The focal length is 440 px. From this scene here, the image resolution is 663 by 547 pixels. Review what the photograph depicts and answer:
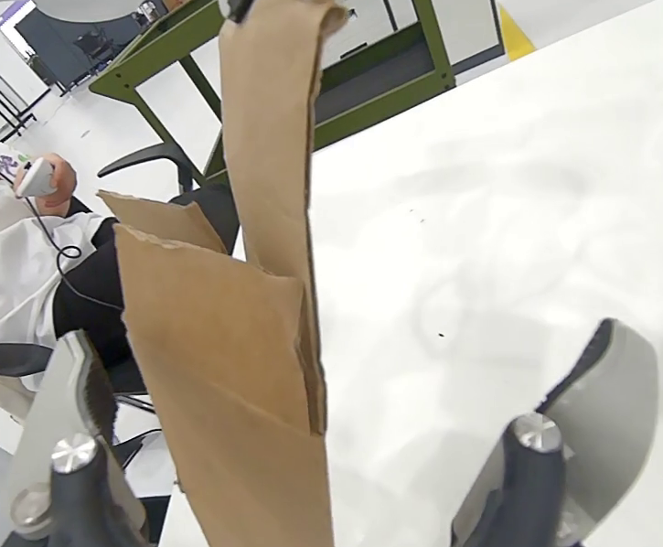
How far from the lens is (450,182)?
0.444m

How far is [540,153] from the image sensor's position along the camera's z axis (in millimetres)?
404

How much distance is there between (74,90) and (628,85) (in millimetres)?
4838

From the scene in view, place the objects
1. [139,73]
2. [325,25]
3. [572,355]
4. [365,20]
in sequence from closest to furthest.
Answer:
[325,25] → [572,355] → [139,73] → [365,20]

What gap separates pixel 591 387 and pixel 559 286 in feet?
0.865

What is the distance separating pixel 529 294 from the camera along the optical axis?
324mm

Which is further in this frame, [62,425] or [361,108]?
[361,108]

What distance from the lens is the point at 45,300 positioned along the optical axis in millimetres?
693

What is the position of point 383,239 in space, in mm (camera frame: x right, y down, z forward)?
(52, -36, 443)

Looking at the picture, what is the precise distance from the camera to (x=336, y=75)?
1165mm

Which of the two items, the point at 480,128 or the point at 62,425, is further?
the point at 480,128

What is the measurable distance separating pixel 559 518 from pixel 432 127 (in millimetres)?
503

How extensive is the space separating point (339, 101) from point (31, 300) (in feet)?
2.644

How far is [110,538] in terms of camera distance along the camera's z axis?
68mm

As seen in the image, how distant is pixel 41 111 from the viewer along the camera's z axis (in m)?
4.319

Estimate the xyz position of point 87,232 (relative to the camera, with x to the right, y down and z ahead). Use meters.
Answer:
(-0.438, -0.076, 0.780)

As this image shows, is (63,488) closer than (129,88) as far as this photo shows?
Yes

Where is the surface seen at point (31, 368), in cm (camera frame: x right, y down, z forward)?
(-44.5, 13.7, 62.4)

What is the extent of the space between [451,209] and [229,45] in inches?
13.86

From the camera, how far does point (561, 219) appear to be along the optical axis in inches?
13.78

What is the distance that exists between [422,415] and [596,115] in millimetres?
314

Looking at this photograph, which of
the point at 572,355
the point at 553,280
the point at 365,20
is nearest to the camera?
the point at 572,355

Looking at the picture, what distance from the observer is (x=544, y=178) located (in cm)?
38.4
